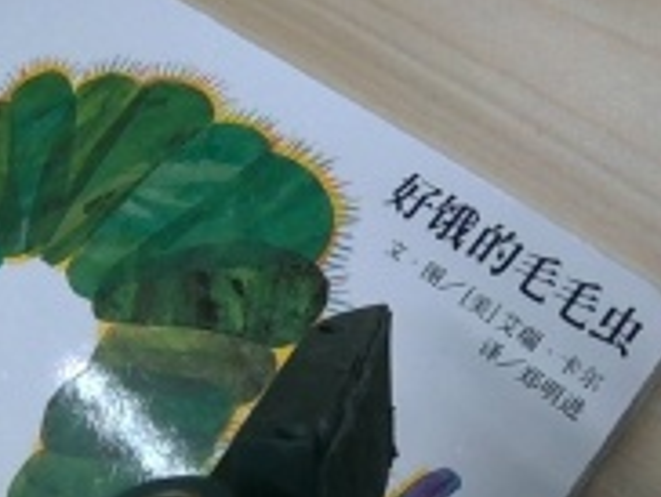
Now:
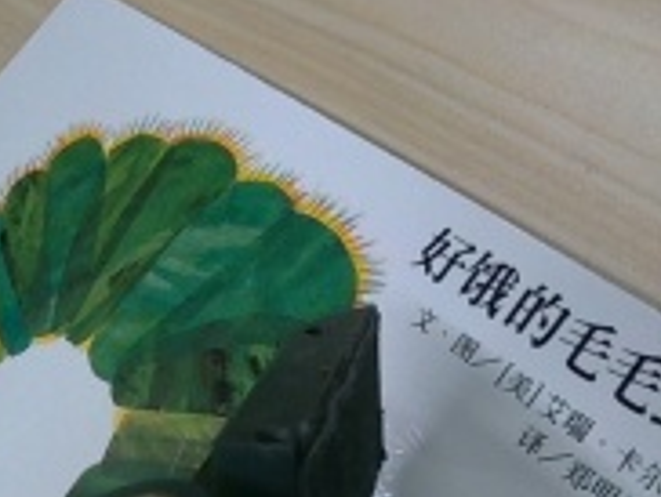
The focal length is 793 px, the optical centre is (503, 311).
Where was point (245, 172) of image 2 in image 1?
[222, 114]
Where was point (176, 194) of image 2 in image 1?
[151, 130]
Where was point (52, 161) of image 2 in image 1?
[15, 92]
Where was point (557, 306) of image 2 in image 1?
[512, 241]
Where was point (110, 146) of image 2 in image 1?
[79, 82]
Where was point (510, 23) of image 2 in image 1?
out of view
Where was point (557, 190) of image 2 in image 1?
[509, 149]
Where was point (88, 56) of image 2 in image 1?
out of view
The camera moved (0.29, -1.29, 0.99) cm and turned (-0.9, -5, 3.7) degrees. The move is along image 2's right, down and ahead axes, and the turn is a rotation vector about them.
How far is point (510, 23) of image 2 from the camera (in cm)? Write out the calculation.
In image 1: out of view, so can't triangulate
Depth by eye: about 16.4 cm
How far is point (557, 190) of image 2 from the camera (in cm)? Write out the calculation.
In image 1: (509, 149)
Lens distortion: small
Corrected for the turn = (509, 149) rotated by (0.9, 5, -3.7) degrees = (568, 133)
Disparity in y = 133 - 190 = -57 px
Pixels from centre = 133 - 311 = -178 px
Depth = (focal length * move down - pixels from centre * move ahead) / disparity = (793 * (-1.29) - (-178) * 0.99) / (-57) = (-1022.97 - (-176.22)) / (-57) = -846.75 / (-57) = 14.9 cm
